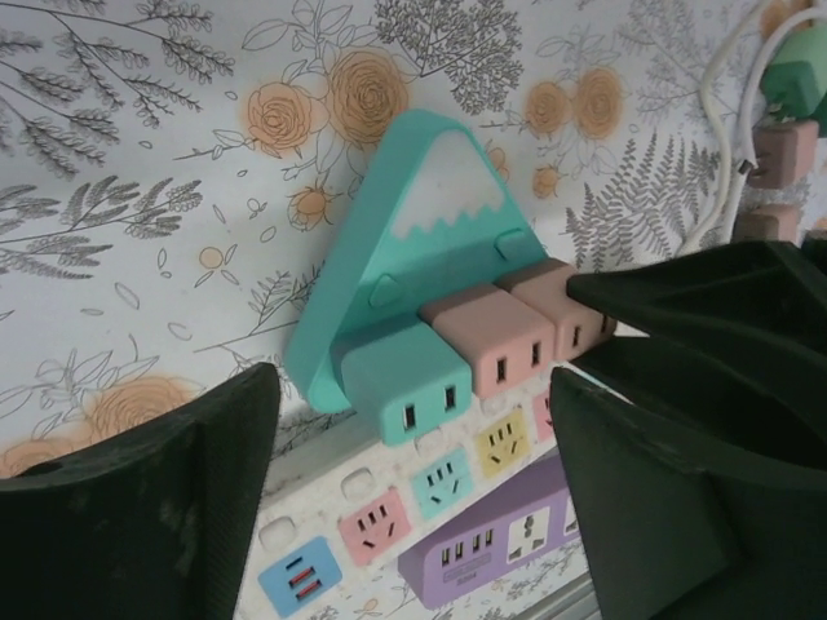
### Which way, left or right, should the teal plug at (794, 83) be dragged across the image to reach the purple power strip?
left

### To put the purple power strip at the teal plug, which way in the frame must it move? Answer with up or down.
up

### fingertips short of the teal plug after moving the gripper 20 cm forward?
yes

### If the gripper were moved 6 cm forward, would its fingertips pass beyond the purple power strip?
yes

